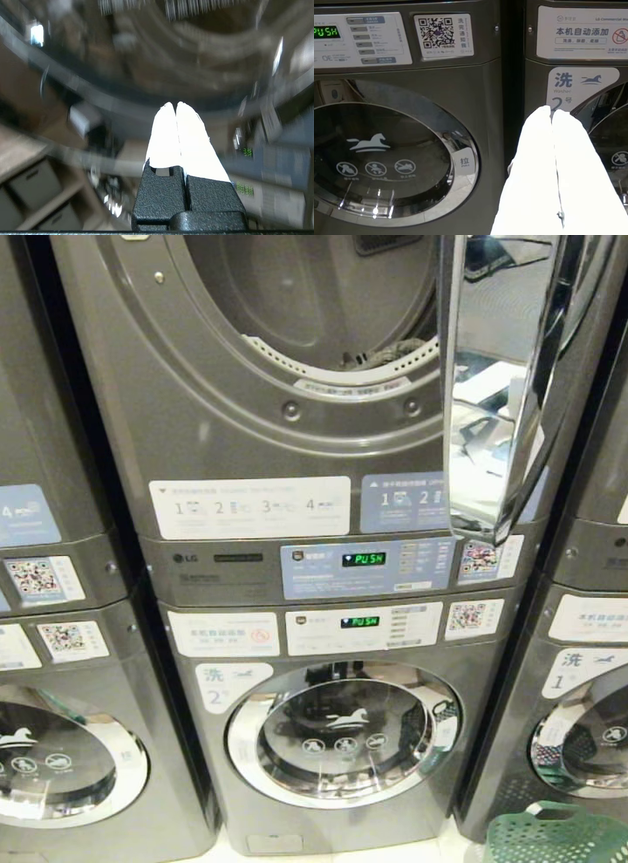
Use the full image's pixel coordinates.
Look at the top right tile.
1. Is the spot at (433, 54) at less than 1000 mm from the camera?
yep
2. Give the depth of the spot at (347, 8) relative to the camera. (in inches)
23.8
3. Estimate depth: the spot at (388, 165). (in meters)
0.903
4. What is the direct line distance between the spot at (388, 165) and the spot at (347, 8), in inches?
17.0
